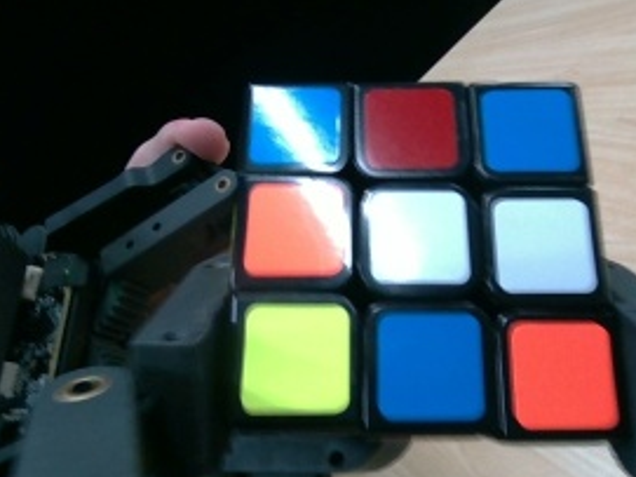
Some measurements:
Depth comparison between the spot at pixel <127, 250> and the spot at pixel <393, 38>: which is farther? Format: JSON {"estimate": "spot at pixel <393, 38>"}
